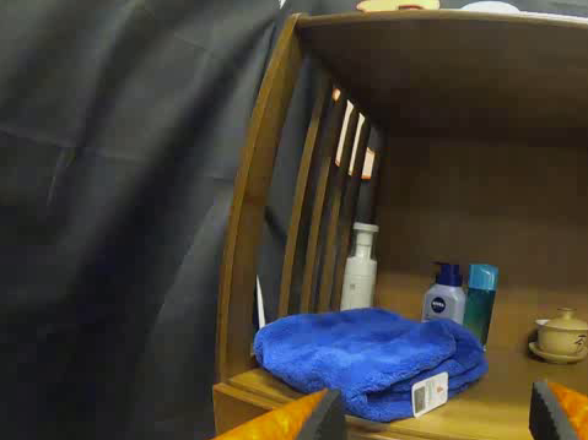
the folded blue towel @ 368,360 vs the small lidded teacup @ 562,335 nearer:
folded blue towel
the white bottle @ 360,267 distance from the small lidded teacup @ 562,335 (centimeters):
29.7
point 557,93 camera depth (centimeters):
38.3
more distant of point 139,153 / the white bottle @ 360,267:
point 139,153
sensor-to-blue-and-white bottle @ 444,294 distance (centimeters):
50.3
point 512,66 range from camera (centimeters):
35.8
